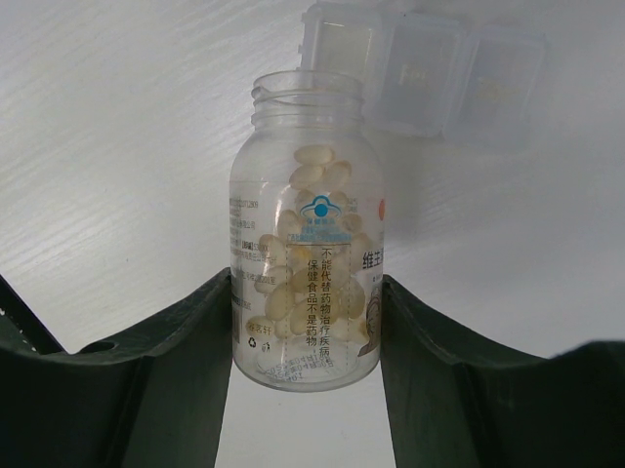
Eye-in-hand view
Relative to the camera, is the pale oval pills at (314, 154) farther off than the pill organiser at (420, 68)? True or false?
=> false
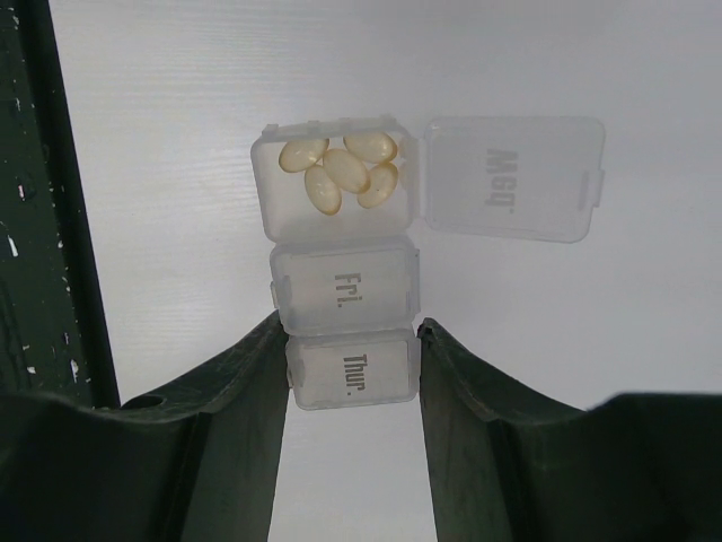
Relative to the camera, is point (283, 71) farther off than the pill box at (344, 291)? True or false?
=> true
